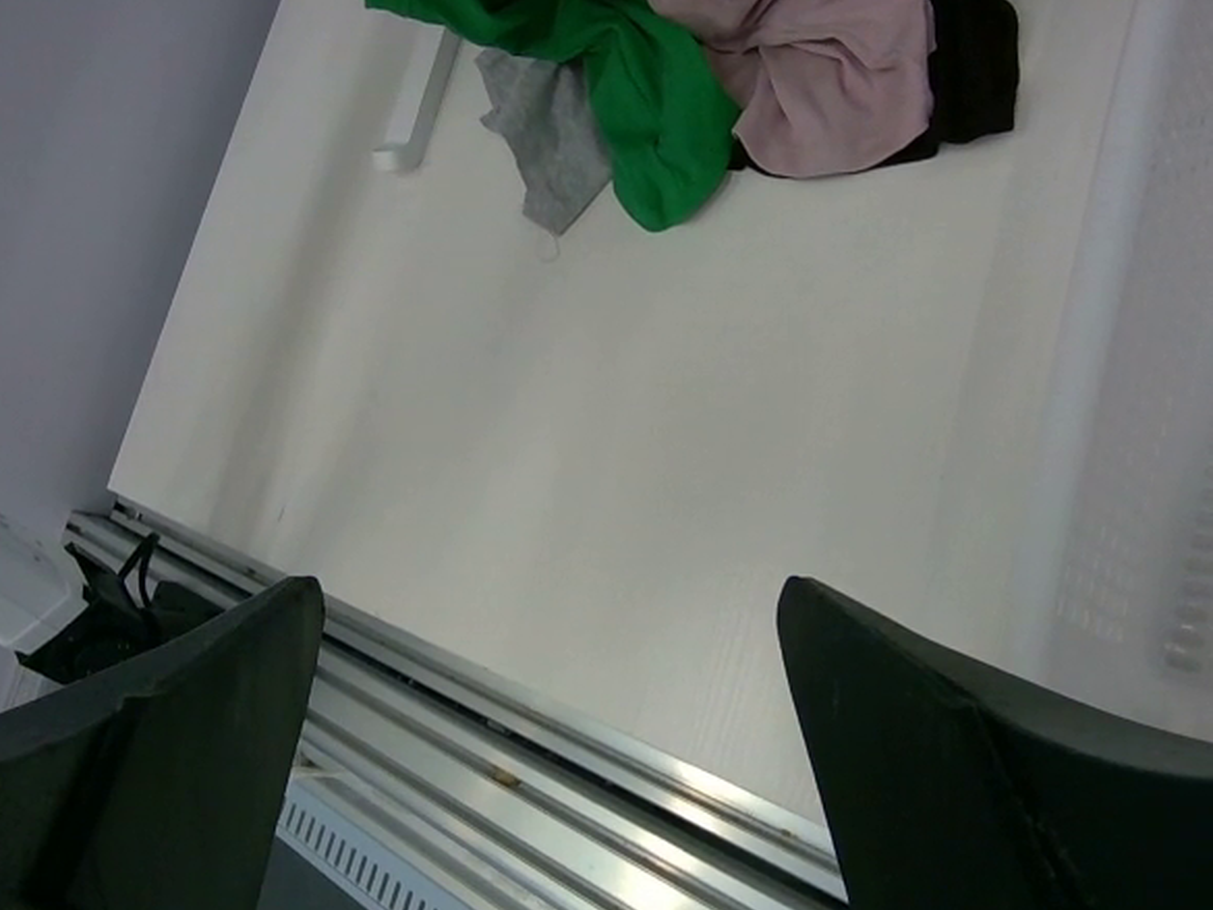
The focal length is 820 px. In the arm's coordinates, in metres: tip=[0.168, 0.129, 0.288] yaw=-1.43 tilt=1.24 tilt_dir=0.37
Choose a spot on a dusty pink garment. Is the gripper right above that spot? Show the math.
Dusty pink garment: at (820, 59)
Where the gripper would land: (895, 676)
Error right in the image ≈ 0.008 m (measured in the arm's xy plane; from this camera angle, the point appears left of the landing spot)
Error up in the image ≈ 0.332 m
Image right, in the arm's axes = (cos(yaw), sin(yaw)) = (cos(-1.43), sin(-1.43)) = (0.140, -0.990)
Image up, in the arm's axes = (-sin(yaw), cos(yaw)) = (0.990, 0.140)
Move = error right × image right + error up × image up = 0.008 × (0.140, -0.990) + 0.332 × (0.990, 0.140) = (0.330, 0.039) m
Target = tip + move = (0.168, 0.129) + (0.330, 0.039) = (0.498, 0.168) m
Distance to move = √(0.330² + 0.039²) = 0.332 m
Lined up (within 0.02 m)? 0.332 ≥ 0.02, so no
